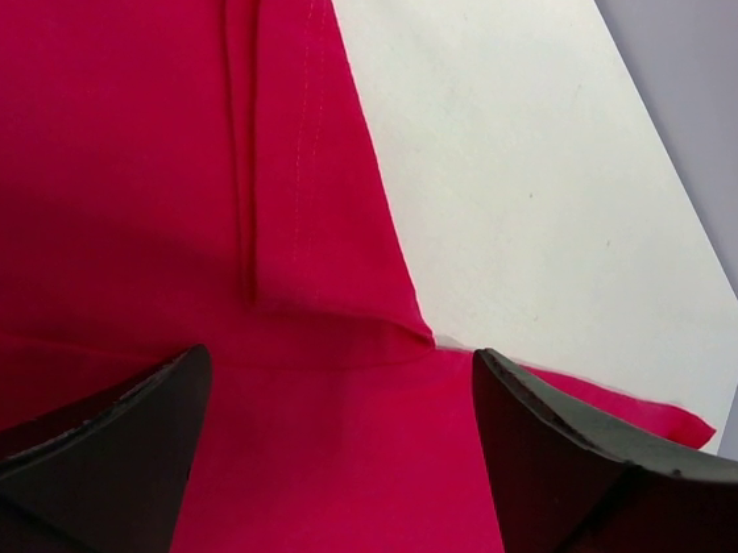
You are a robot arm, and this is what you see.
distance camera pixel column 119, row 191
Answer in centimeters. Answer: Looks like 13.1 centimeters.
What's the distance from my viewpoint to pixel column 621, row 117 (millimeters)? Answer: I'd say 321 millimeters.
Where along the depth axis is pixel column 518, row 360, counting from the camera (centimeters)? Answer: It's 28.0 centimeters away.
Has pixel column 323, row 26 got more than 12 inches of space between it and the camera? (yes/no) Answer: no
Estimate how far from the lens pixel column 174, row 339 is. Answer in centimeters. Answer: Approximately 14.7 centimeters.
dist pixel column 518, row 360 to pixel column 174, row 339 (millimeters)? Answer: 192 millimeters
